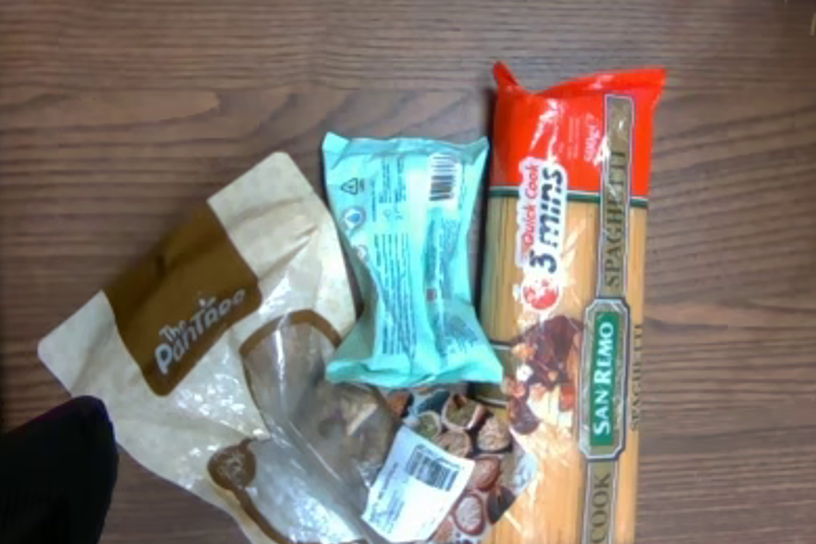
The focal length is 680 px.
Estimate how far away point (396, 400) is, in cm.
32.9
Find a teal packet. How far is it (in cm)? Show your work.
Position in the image: (402, 183)
Endpoints: (409, 139), (414, 386)
Span in the image = √((414 - 409)² + (386 - 139)²) = 247 px
True span ≈ 12.3 cm
Distance from the camera = focal length × true span / span in the image = 680 × 12.3 / 247 = 33.9 cm
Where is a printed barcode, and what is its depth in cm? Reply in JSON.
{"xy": [429, 469], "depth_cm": 30.9}
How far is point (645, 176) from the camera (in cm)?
35.6
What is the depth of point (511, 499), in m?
0.32
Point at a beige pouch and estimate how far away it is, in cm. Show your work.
Position in the image: (197, 344)
Endpoints: (155, 247), (366, 497)
Span in the image = √((366 - 155)² + (497 - 247)²) = 327 px
True span ≈ 15.6 cm
Distance from the camera = focal length × true span / span in the image = 680 × 15.6 / 327 = 32.4 cm
